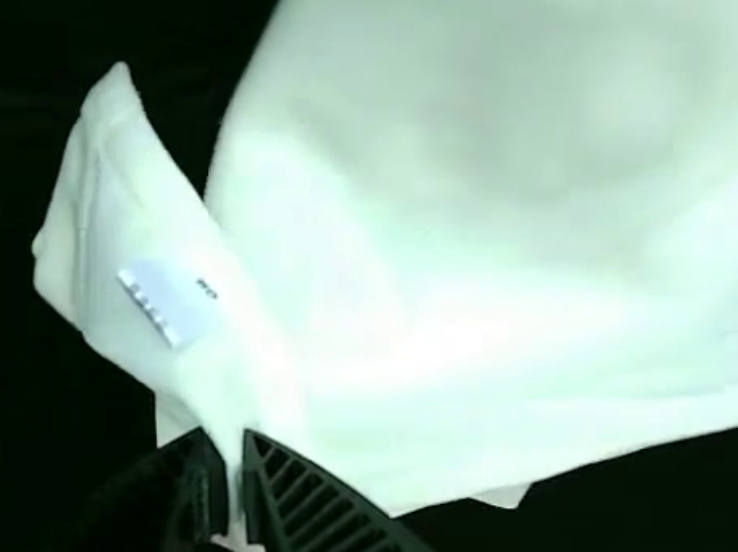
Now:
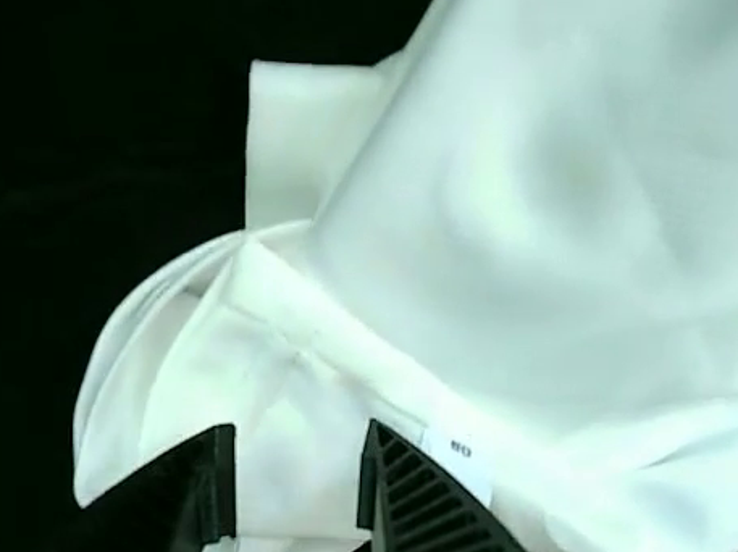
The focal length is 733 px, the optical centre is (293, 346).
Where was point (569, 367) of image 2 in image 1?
out of view
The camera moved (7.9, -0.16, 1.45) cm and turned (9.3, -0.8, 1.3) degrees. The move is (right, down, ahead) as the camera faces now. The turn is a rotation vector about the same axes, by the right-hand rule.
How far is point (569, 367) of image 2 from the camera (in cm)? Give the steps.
In image 1: out of view, so can't triangulate
Depth ≈ 15.8 cm
